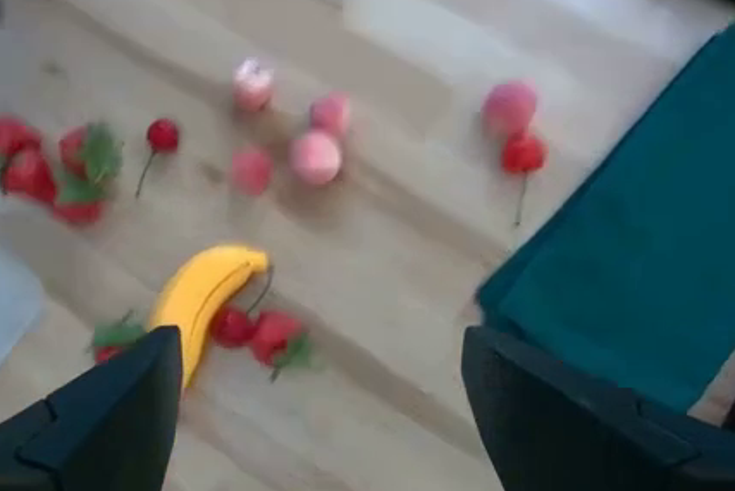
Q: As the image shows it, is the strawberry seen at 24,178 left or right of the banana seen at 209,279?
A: left
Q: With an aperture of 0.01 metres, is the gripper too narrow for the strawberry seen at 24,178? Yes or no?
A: yes
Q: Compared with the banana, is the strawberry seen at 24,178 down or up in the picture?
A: up
